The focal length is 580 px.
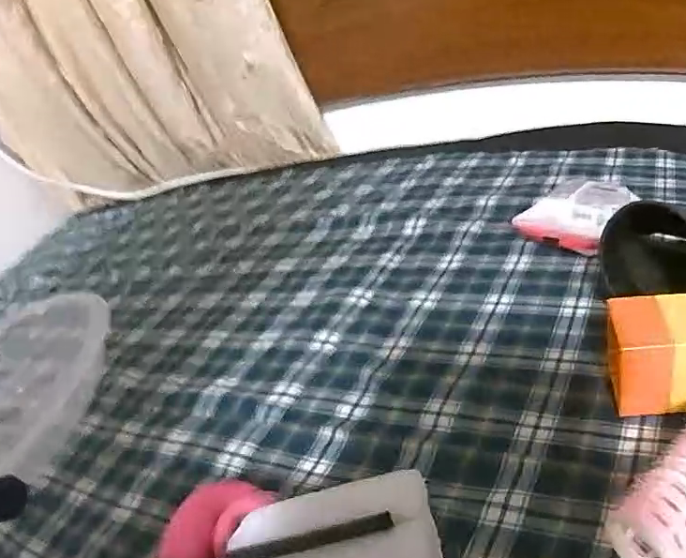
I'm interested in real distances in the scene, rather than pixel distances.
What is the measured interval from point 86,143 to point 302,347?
524 mm

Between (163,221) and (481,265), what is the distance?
37.6 centimetres

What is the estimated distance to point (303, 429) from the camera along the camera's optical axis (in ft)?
0.76

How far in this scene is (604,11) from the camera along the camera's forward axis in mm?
388

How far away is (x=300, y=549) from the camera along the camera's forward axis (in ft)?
0.35

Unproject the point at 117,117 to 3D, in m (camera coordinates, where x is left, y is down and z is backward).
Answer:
(0.257, -0.201, -0.626)

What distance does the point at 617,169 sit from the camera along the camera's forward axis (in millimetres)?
376

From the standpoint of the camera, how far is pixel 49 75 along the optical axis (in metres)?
0.58

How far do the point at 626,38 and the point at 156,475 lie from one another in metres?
0.44

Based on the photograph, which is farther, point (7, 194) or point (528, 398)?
point (7, 194)

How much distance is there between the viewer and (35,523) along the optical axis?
234 millimetres

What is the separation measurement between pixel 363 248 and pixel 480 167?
5.35 inches

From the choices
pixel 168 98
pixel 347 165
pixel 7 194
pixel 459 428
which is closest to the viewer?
pixel 459 428

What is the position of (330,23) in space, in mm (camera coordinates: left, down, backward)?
(11, -239, -499)

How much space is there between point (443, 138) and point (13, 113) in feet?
1.75

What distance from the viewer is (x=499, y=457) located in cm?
18.8

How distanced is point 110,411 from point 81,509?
73 mm

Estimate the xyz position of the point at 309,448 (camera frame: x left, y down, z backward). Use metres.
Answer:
(0.013, 0.067, -0.221)

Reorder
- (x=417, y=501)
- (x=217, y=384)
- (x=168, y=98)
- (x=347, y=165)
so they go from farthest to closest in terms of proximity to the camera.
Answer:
1. (x=168, y=98)
2. (x=347, y=165)
3. (x=217, y=384)
4. (x=417, y=501)

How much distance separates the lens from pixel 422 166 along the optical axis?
0.47 meters

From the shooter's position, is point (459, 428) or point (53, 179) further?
point (53, 179)

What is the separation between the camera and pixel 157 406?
283 mm

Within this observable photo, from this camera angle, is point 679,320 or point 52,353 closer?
point 679,320
